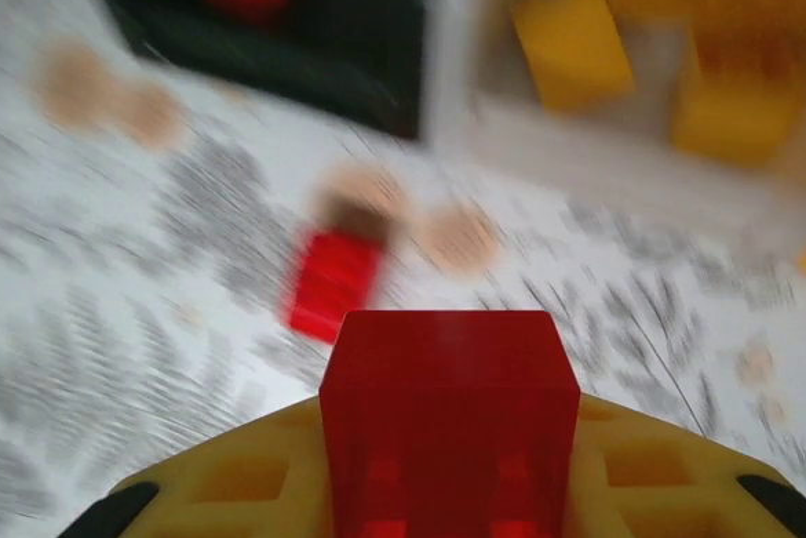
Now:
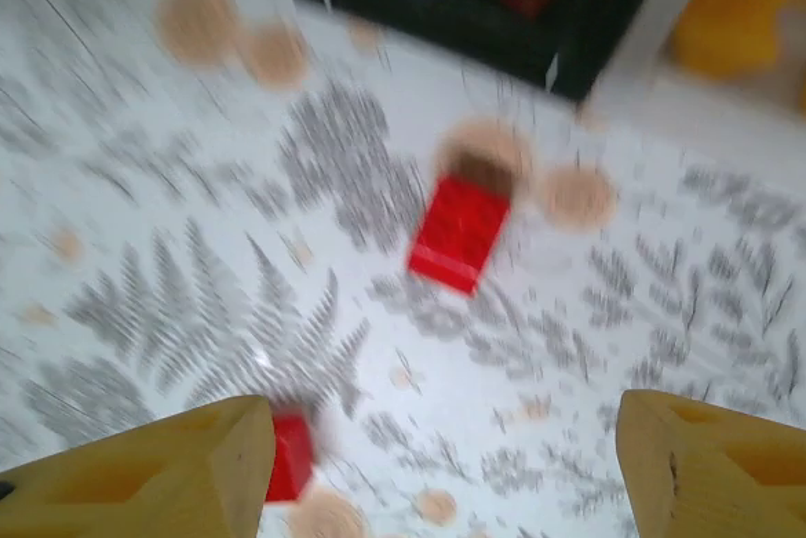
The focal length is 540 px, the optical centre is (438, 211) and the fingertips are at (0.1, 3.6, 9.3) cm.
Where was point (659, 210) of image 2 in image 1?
[546, 249]
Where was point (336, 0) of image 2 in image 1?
[172, 58]
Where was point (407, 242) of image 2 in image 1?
[288, 294]
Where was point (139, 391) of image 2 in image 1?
[38, 471]
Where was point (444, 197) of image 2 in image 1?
[318, 247]
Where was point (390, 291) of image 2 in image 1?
[275, 347]
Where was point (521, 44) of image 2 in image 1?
[347, 88]
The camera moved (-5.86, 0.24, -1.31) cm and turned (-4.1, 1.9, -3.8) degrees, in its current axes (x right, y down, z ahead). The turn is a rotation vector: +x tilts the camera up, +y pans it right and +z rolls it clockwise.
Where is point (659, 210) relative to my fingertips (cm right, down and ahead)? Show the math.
Same point in image 1: (546, 249)
Lens distortion: small
Corrected for the turn = (546, 249) rotated by (4.1, -1.9, 3.8) degrees = (526, 217)
Shift in x = 526 - 659 = -133 px
Pixels from centre = 526 - 438 = 88 px
Depth = (focal length * move right - pixels from centre * move ahead) / shift = (540 * (-5.86) - 88 * (-1.31)) / (-133) = (-3164.4 - (-115.28)) / (-133) = -3049.12 / (-133) = 22.9 cm
Right of the camera = (x - centre x) * depth / focal length = (659 - 438) * 22.9 / 540 = 9.4 cm
Down from the camera = (y - centre y) * depth / focal length = (210 - 211) * 22.9 / 540 = 0.0 cm
From the fingertips = (right, down, depth) - fingertips = (9.4, 0.0, 22.9) - (0.1, 3.6, 9.3) = (9.3, -3.6, 13.6) cm
Between the fingers? no
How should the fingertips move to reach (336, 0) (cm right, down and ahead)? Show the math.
Same point in image 1: (172, 58)
Lens distortion: small
Corrected for the turn = (172, 58) rotated by (4.1, -1.9, 3.8) degrees = (155, -7)
Shift in x = 155 - 336 = -181 px
Pixels from centre = 155 - 438 = -283 px
Depth = (focal length * move right - pixels from centre * move ahead) / shift = (540 * (-5.86) - (-283) * (-1.31)) / (-181) = (-3164.4 - 370.73) / (-181) = -3535.13 / (-181) = 19.5 cm
Right of the camera = (x - centre x) * depth / focal length = (336 - 438) * 19.5 / 540 = -3.7 cm
Down from the camera = (y - centre y) * depth / focal length = (0 - 211) * 19.5 / 540 = -7.6 cm
From the fingertips = (right, down, depth) - fingertips = (-3.7, -7.6, 19.5) - (0.1, 3.6, 9.3) = (-3.8, -11.2, 10.2) cm
Between the fingers? no
